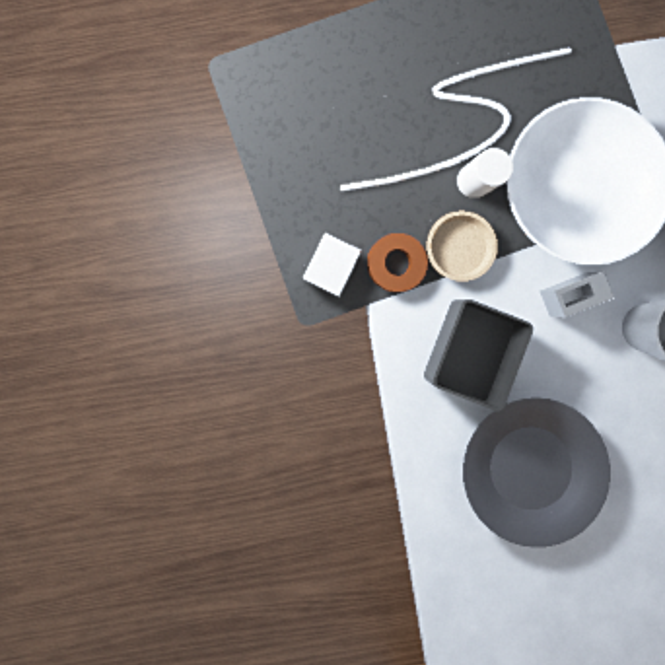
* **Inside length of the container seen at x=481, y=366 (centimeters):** 10
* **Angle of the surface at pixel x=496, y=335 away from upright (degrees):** 90
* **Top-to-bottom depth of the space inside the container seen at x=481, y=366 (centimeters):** 5
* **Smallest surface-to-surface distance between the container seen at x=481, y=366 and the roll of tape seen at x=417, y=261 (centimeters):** 5
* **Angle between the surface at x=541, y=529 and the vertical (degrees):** 62
